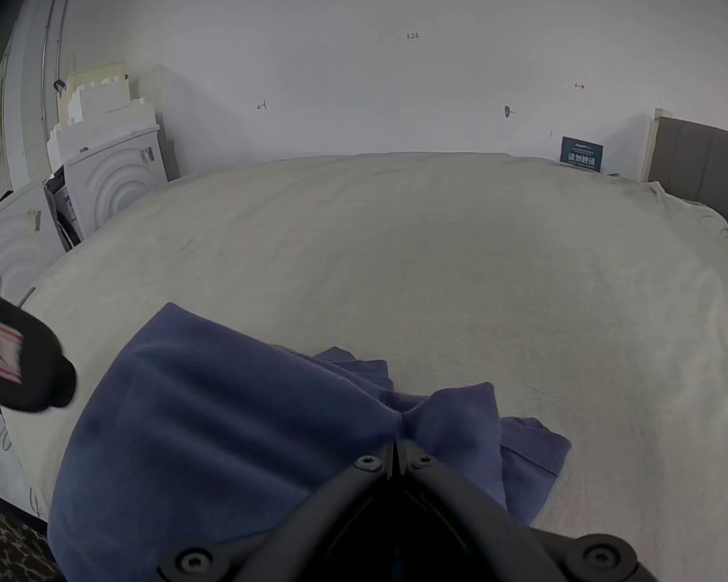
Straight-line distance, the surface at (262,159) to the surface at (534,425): 1.377 meters.
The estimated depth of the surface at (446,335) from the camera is 0.185 meters.
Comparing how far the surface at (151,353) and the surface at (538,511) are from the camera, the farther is the surface at (151,353).
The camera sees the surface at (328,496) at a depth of 0.063 meters.
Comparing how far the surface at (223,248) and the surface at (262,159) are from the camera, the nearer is the surface at (223,248).
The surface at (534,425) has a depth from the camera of 0.120 meters.
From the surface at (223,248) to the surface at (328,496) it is 0.341 meters.
